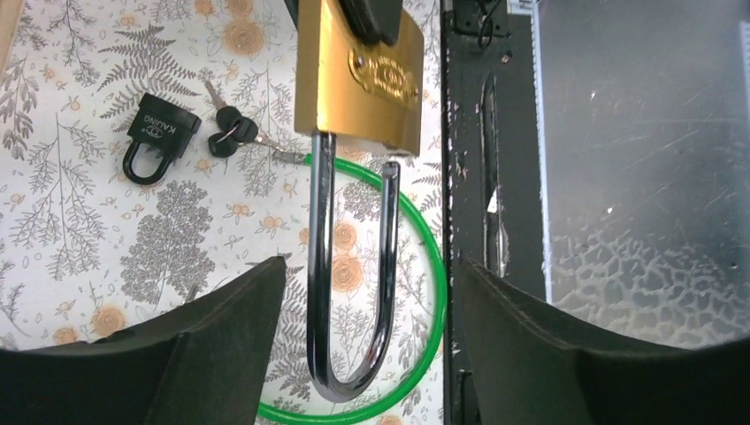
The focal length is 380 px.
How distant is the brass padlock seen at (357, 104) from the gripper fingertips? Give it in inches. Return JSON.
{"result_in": 2.6}
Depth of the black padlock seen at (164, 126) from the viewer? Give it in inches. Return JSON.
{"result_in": 14.9}
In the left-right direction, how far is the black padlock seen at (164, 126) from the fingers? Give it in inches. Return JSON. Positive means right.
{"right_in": -8.3}
